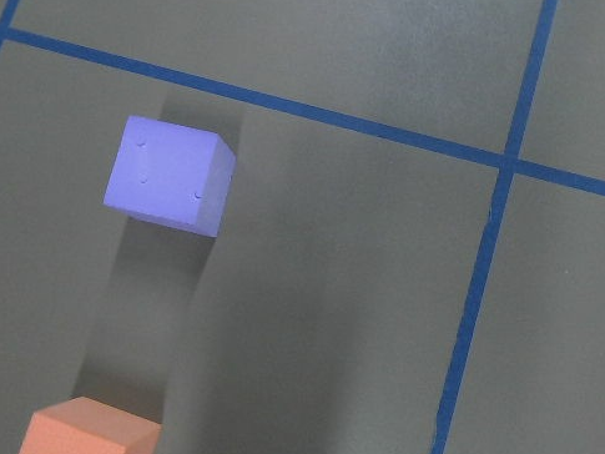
depth of the surface at (x=542, y=164) (cm) ... 40
the surface at (x=87, y=439) vs the surface at (x=10, y=213) nearer camera ... surface at (x=87, y=439)
distance camera to the surface at (x=537, y=45) (cm) ... 41
